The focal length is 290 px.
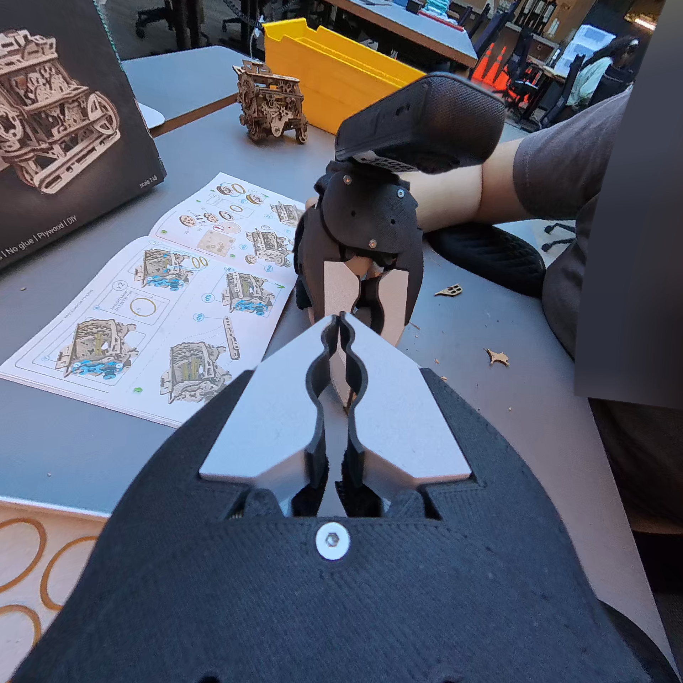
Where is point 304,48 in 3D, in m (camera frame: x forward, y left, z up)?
(0.444, 0.057, 0.454)

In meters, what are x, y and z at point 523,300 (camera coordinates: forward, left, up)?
(0.384, -0.244, 0.056)

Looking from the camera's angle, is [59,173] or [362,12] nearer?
[59,173]

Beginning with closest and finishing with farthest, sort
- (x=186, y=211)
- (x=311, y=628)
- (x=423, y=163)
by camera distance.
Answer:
(x=311, y=628), (x=423, y=163), (x=186, y=211)

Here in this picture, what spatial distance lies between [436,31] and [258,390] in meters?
2.289

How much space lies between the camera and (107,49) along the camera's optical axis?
22.7 centimetres

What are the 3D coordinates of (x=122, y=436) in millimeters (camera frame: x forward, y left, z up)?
(170, 130, -57)

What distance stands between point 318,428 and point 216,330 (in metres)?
0.181

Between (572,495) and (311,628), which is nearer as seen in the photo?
(311,628)

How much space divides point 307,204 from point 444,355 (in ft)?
0.616

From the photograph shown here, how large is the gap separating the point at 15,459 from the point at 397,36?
1935 millimetres

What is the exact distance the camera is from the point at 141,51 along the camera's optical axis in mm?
2398

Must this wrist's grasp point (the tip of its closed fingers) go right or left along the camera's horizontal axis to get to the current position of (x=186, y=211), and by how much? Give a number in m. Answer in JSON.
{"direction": "left", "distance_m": 0.158}

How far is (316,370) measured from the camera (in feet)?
0.325

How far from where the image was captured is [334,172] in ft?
0.599

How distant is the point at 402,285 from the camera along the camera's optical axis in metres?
0.209

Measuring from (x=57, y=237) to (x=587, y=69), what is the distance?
183.24 inches

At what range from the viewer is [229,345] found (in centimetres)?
22.4

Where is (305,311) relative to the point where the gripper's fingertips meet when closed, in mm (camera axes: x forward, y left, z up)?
(115, 33, 13)

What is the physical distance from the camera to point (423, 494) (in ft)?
0.202

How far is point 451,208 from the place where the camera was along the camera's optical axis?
0.376 meters

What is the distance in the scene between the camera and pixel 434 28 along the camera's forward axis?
5.452ft

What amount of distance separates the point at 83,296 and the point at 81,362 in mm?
58

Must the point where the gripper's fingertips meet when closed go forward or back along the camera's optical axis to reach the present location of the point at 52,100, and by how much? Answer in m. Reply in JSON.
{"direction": "forward", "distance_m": 0.049}

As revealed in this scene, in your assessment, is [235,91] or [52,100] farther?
[235,91]

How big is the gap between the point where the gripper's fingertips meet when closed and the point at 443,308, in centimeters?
21.0

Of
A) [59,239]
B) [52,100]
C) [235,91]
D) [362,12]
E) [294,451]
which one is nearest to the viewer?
[294,451]
